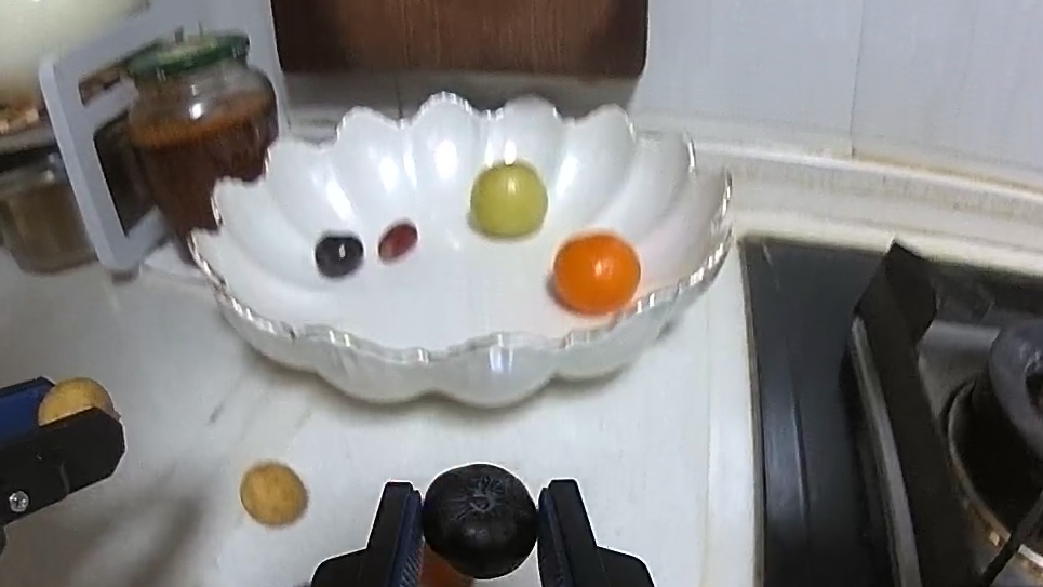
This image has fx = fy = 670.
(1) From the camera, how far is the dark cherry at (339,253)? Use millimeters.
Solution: 381 millimeters.
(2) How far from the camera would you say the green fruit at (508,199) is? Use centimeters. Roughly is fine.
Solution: 40 centimeters.
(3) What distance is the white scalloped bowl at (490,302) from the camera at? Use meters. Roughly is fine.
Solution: 0.36 meters.
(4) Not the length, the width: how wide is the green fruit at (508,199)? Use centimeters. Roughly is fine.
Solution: 5 centimeters.
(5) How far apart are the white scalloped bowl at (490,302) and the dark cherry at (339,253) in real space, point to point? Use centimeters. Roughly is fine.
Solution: 9 centimeters.
